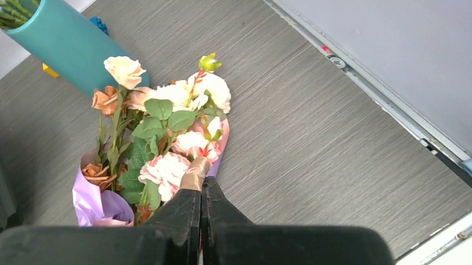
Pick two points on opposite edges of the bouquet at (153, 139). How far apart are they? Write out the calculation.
Real size ~ 18.2 cm
Edges: (98, 139), (227, 139)
Apparent size = 227 - 98 = 129 px
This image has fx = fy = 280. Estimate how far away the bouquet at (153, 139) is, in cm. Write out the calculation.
Distance from the camera = focal length * real size / apparent size = 280 * 18.2 / 129 = 39.5 cm
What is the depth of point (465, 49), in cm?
25.4
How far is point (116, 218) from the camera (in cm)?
36.1
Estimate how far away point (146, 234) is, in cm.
3.4
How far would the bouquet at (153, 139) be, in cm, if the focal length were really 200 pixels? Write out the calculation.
Distance from the camera = focal length * real size / apparent size = 200 * 18.2 / 129 = 28.2 cm
